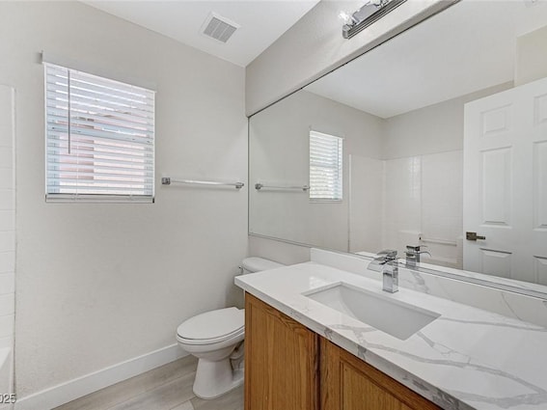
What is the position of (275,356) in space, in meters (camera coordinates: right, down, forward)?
(0.01, 0.62, 1.01)

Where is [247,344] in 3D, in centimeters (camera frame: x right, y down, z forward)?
(-13, 68, 120)

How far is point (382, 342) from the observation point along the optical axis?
0.69 metres

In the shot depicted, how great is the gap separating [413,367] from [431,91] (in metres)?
1.07

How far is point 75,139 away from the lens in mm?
1512

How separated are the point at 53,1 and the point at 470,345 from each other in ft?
8.32

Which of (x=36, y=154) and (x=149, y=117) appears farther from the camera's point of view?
(x=149, y=117)

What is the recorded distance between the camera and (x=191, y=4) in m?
1.55

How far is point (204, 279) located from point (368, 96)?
5.76 feet

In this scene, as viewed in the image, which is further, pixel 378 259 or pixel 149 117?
pixel 149 117

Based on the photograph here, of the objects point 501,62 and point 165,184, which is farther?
point 165,184

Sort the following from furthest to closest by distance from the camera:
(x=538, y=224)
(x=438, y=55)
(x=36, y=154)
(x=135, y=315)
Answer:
(x=135, y=315) → (x=36, y=154) → (x=438, y=55) → (x=538, y=224)

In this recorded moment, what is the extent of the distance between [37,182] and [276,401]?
1701mm

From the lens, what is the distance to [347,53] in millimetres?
1348

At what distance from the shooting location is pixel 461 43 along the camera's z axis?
986mm

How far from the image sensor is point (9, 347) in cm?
132

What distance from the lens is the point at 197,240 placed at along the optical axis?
6.57 ft

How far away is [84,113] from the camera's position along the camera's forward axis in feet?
5.04

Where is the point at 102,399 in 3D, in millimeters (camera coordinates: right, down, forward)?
(-1045, 1193, 1501)

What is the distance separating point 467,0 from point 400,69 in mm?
302

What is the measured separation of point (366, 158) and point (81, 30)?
6.22ft

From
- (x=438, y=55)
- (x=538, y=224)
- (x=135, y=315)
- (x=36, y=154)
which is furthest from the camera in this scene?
(x=135, y=315)

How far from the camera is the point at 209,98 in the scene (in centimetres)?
207
